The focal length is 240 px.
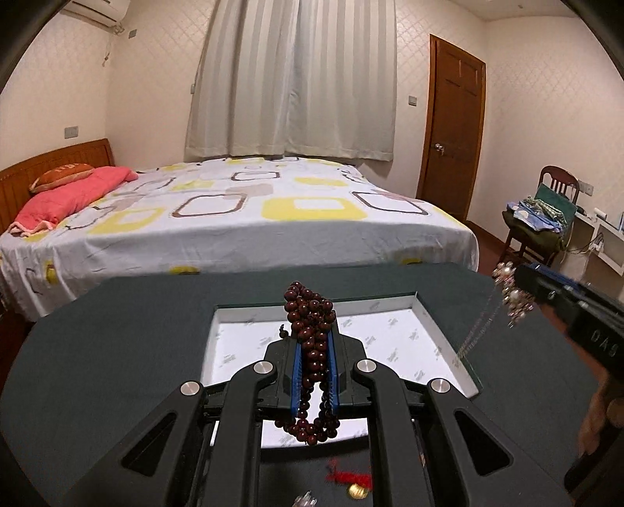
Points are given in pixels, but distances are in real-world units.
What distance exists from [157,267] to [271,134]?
1.453m

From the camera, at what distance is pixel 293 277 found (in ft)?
1.652

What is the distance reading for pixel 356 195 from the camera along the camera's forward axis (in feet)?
2.596

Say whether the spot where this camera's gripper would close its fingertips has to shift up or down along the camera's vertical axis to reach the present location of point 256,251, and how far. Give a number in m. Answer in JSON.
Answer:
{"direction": "up", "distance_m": 0.056}

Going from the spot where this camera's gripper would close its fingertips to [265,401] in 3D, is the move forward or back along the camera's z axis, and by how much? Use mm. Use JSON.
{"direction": "back", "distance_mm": 66}

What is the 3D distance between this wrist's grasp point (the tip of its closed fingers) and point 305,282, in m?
0.360

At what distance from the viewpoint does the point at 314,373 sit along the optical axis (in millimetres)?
98

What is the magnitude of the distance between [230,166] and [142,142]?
40.21 inches

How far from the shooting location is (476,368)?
0.277 metres

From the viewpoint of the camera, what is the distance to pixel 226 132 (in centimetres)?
154.6

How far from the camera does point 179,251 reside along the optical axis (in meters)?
0.497

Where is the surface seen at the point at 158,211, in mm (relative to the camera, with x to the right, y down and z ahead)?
(-489, -154, 619)

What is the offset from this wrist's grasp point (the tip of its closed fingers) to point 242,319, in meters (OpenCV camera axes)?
(-0.110, 0.054, 0.217)

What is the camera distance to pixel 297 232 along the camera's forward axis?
0.534 meters

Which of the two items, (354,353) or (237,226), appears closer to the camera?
(354,353)

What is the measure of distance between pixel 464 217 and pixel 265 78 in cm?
247.1

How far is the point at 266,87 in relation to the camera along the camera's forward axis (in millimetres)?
1404

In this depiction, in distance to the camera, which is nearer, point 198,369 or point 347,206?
point 198,369

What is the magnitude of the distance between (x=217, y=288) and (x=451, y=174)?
2.425 meters

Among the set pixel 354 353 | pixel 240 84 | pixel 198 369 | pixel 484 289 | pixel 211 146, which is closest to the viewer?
pixel 354 353

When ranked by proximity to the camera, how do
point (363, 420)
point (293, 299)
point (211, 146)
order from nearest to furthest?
point (293, 299) → point (363, 420) → point (211, 146)

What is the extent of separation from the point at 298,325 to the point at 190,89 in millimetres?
2093

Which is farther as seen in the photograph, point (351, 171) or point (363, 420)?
point (351, 171)

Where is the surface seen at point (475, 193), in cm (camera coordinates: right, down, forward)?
(183.1, -77.5, 221.0)

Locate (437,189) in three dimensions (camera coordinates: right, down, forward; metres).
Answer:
(1.231, -0.719, 2.099)

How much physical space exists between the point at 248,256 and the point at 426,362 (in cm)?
41.5

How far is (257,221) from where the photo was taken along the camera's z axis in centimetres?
53.3
